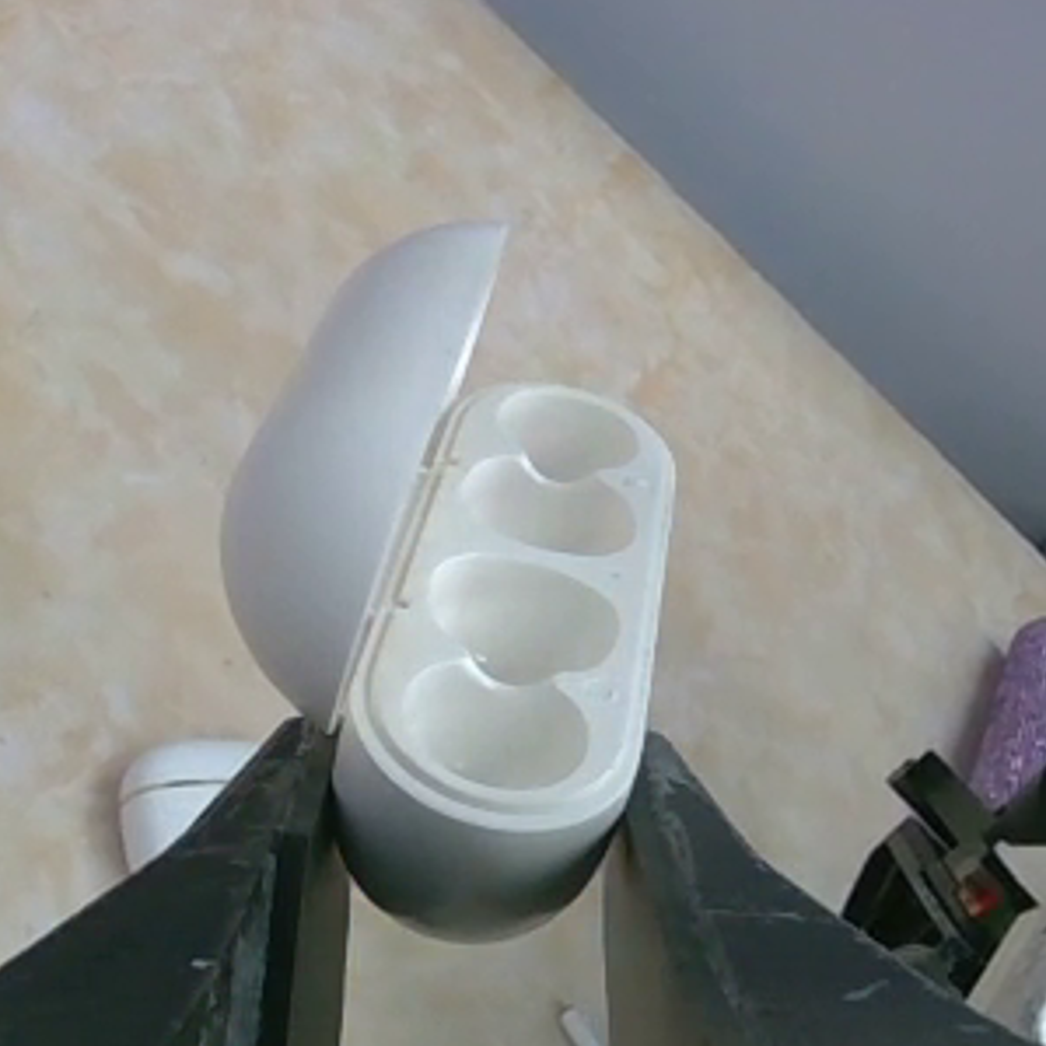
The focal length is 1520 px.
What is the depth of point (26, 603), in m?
0.40
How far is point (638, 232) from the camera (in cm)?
70.3
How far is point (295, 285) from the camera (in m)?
0.53
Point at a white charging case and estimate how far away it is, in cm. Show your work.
Location: (439, 529)
Edge pixels: (268, 673), (672, 489)
Span in pixels = √((672 - 268)² + (673 - 489)²) = 444 px
Actual span ≈ 4.1 cm
Distance from the camera = focal length × actual span / span in pixels = 1520 × 4.1 / 444 = 14.0 cm
